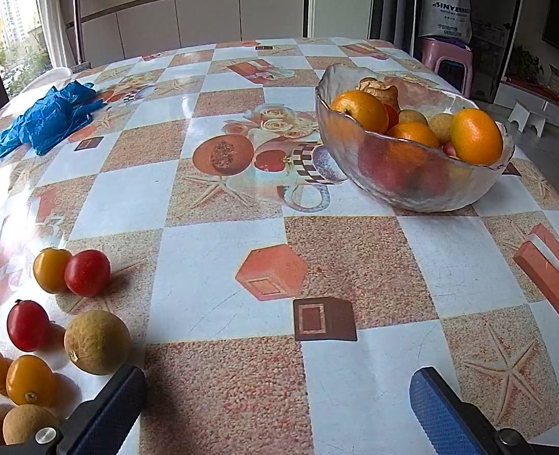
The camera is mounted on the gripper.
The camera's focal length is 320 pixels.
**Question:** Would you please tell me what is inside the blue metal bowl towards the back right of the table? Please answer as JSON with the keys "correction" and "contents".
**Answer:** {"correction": "The bowl is clear and glass-like, not blue metal.", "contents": "orange fruits and other round fruits"}

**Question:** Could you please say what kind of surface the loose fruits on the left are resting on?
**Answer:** A table with a checked, patterned covering.

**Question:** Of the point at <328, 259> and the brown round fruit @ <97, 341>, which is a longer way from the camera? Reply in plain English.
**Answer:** The point at <328, 259>, by depth.

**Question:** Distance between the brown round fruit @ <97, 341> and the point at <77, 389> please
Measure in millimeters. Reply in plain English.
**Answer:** roughly 31 millimeters

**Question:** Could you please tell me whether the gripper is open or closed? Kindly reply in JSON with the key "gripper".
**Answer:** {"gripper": "open"}

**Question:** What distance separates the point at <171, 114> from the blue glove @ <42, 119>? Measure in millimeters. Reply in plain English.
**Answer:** About 142 millimeters, straight-line.

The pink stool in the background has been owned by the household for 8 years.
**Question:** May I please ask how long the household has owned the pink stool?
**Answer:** The household has owned the pink stool for 8 years.

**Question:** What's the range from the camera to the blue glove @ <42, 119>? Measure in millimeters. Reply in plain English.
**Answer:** The camera is 242 millimeters from the blue glove @ <42, 119>.

